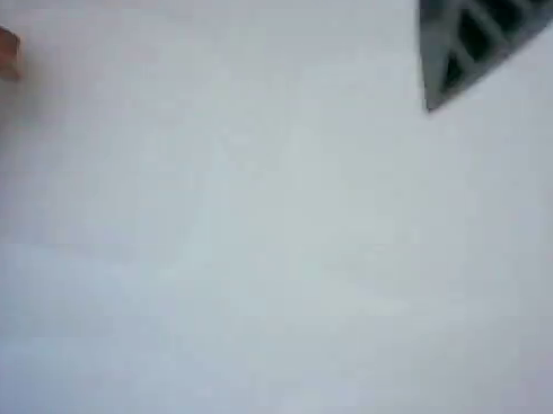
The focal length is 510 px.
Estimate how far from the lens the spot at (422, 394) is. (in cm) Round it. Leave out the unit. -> 25
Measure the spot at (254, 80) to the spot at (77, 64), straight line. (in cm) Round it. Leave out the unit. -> 8
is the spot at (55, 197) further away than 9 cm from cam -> Yes.
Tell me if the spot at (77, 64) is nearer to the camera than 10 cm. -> No.
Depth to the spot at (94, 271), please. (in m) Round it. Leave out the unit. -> 0.23
